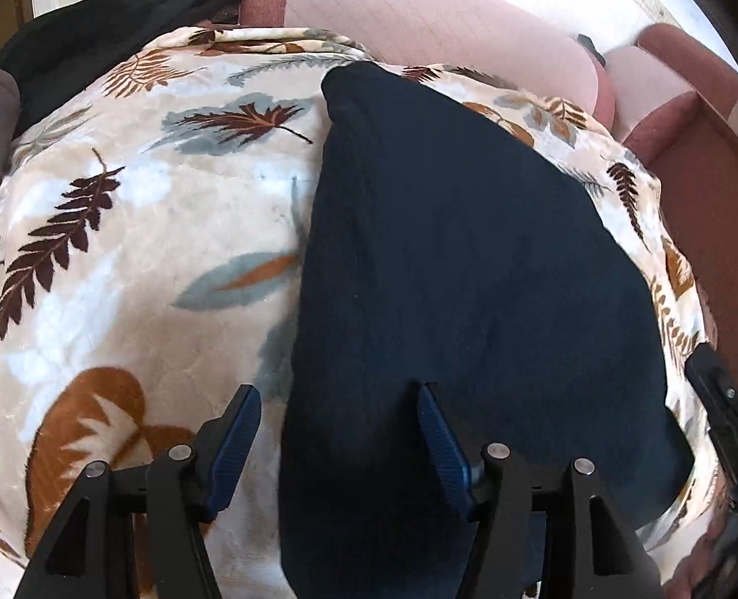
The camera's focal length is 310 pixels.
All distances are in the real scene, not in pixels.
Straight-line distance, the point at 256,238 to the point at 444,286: 111 mm.
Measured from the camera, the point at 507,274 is 151 mm away.
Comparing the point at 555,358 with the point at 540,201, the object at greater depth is the point at 540,201.
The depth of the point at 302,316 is 130 mm.
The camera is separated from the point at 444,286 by 138 mm.
